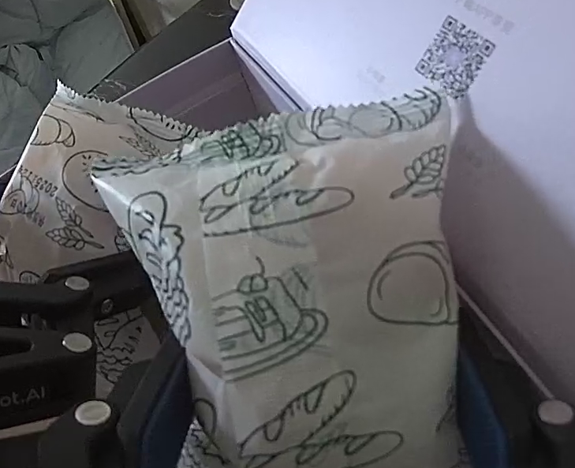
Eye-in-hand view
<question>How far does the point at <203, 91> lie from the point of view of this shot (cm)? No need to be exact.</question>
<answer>22 cm</answer>
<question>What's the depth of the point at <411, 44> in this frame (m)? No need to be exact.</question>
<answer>0.13 m</answer>
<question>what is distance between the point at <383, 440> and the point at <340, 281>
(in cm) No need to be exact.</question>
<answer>3 cm</answer>
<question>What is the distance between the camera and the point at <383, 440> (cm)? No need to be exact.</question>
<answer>9 cm</answer>
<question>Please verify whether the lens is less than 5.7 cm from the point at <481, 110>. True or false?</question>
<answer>false</answer>
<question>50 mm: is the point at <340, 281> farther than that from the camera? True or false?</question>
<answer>true</answer>
